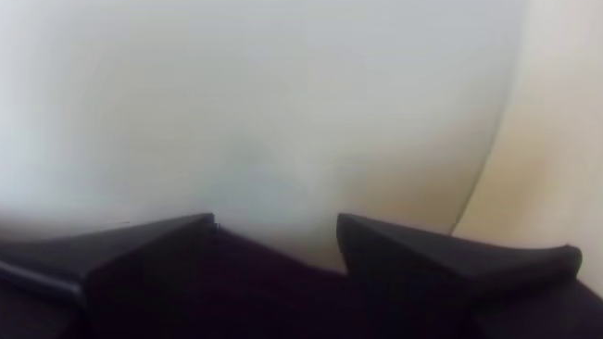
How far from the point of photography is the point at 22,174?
1.173ft

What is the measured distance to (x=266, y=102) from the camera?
0.389 metres

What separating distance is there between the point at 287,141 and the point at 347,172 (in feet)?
0.369

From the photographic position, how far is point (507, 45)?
42.0 cm

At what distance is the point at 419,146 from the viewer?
19.12 inches

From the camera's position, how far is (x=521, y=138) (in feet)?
1.574

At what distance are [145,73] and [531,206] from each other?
66.3cm

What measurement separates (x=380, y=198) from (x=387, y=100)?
177mm

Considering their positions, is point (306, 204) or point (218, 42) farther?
point (306, 204)

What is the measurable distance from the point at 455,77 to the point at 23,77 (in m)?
0.619

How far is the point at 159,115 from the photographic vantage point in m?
0.366

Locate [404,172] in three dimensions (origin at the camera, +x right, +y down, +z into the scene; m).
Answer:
(0.170, 0.007, 0.510)

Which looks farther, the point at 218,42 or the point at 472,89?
the point at 472,89

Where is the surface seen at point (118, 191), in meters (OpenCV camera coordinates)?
(-0.266, 0.037, 0.410)

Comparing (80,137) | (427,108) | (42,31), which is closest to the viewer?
(42,31)

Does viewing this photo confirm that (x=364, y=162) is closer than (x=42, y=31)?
No

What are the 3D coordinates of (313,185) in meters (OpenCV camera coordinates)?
(0.018, 0.024, 0.479)

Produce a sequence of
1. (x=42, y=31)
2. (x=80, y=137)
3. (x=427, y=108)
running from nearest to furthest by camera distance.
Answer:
(x=42, y=31)
(x=80, y=137)
(x=427, y=108)

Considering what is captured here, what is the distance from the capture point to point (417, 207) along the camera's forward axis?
56.8 centimetres

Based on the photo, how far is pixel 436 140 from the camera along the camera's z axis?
0.488 metres

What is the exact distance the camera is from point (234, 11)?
31.8cm

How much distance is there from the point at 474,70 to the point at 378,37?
18.7 centimetres

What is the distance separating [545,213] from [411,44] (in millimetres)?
398
